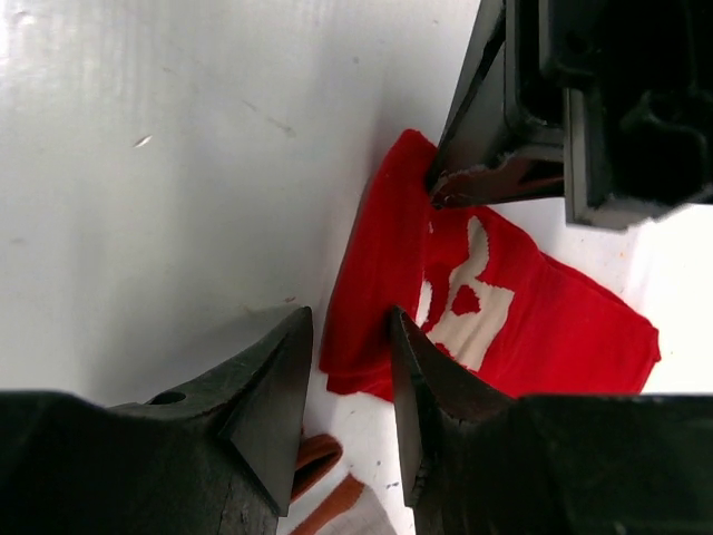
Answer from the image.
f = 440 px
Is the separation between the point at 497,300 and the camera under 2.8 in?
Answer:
no
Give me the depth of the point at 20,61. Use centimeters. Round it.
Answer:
10 cm or so.
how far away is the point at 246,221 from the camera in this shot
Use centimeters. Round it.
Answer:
The camera is 14 cm from the point at 246,221.
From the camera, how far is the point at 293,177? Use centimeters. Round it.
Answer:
Roughly 14 cm.
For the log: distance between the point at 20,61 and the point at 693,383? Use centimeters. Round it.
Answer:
About 42 cm, straight-line.
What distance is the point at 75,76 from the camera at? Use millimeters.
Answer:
107 mm, roughly.
